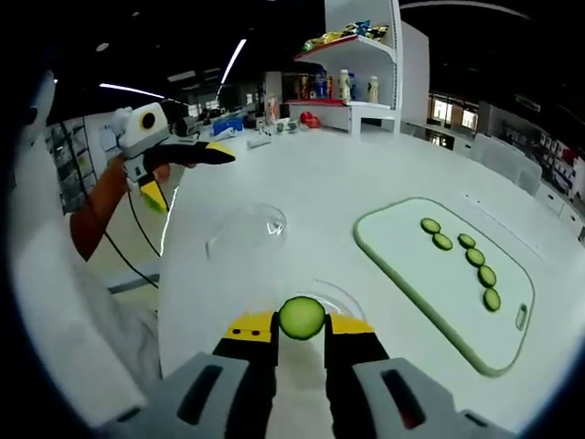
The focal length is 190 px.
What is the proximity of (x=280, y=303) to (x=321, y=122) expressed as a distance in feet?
3.491

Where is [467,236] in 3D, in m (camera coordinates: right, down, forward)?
(0.248, 0.024, 0.215)

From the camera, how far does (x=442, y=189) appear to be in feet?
1.179

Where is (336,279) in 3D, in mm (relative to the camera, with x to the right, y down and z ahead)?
(33, 61, 191)

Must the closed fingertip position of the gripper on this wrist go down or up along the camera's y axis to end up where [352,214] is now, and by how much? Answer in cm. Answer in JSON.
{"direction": "up", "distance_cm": 6.4}

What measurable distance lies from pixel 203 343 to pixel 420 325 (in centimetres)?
19.7

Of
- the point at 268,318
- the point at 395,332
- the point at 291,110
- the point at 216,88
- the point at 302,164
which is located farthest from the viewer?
the point at 216,88

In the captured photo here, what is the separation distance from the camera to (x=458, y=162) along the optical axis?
1.929ft

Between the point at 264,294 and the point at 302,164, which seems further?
the point at 302,164

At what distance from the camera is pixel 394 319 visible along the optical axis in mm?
146

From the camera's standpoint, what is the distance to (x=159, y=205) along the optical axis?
0.168m

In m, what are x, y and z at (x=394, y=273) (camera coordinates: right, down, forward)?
(0.096, 0.057, 0.185)

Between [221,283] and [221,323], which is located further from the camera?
[221,283]

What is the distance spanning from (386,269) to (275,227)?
154mm

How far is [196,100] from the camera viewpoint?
4639 millimetres

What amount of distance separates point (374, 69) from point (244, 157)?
0.961 m

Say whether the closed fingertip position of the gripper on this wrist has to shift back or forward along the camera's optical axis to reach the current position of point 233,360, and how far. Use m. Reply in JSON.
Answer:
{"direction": "back", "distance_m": 0.075}

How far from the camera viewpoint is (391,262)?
197 mm

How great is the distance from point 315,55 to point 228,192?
1203 millimetres

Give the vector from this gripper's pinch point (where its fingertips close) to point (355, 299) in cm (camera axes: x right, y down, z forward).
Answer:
(3.7, 2.0, 4.1)

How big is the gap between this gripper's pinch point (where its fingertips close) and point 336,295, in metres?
0.053

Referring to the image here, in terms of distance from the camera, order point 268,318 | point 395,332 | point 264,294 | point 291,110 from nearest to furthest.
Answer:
point 268,318 → point 395,332 → point 264,294 → point 291,110

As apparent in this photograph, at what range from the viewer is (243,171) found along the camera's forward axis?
45.8cm

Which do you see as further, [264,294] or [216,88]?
[216,88]

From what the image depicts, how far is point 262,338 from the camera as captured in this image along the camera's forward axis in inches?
2.96

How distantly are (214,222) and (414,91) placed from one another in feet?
10.577

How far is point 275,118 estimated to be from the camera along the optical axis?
45.12 inches
